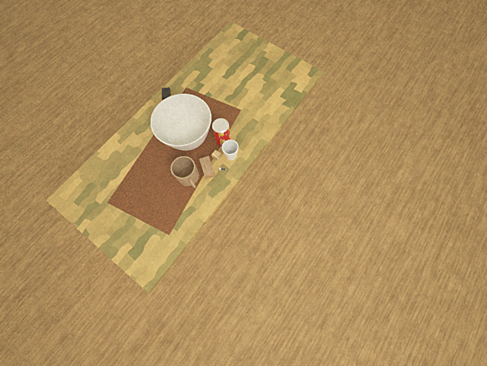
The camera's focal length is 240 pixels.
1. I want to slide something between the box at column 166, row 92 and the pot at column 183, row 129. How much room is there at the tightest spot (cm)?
9 centimeters
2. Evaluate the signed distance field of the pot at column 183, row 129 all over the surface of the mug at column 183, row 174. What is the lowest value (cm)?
4 centimeters
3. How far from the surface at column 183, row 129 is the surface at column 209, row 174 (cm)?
27 centimeters
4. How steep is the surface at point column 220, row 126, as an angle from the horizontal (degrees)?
1°
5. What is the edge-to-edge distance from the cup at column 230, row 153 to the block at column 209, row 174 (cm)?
6 centimeters
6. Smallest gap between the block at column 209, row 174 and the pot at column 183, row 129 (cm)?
6 centimeters
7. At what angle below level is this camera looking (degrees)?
71°
